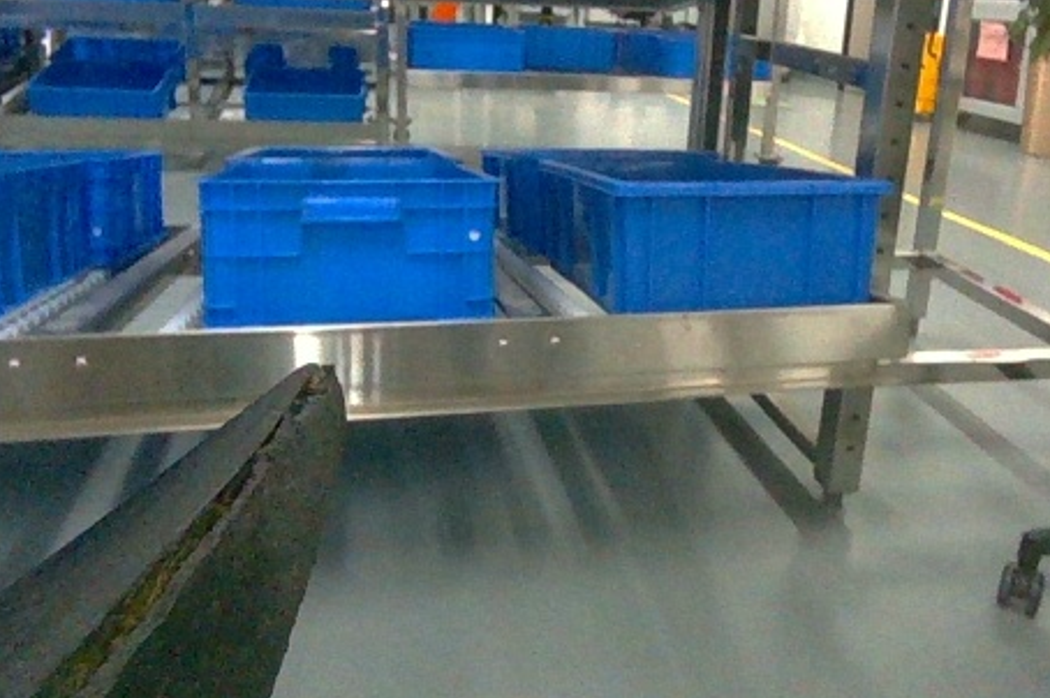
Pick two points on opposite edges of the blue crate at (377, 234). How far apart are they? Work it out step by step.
Real span ≈ 30.2 cm
Endpoints: (204, 240), (491, 231)
Span in pixels = sqrt((491 - 204)^2 + (240 - 231)^2) = 287 px
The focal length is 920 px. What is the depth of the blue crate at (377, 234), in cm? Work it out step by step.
Depth = focal length * real span / span in pixels = 920 * 30.2 / 287 = 96.8 cm
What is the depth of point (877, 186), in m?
1.121
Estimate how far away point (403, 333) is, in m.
0.964
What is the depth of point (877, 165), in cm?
122.1
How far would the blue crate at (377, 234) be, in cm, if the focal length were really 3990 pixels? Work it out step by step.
Depth = focal length * real span / span in pixels = 3990 * 30.2 / 287 = 419.9 cm
